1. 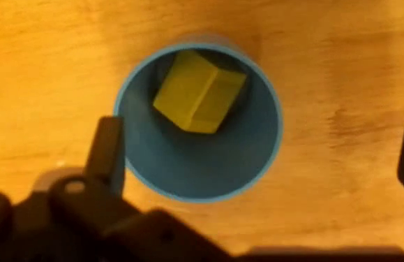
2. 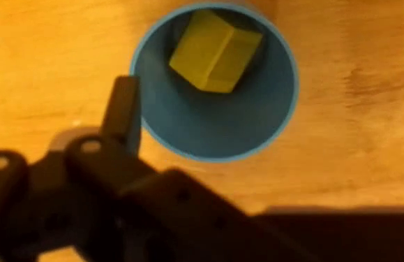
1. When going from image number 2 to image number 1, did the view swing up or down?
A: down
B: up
B
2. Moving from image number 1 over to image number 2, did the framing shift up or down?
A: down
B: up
A
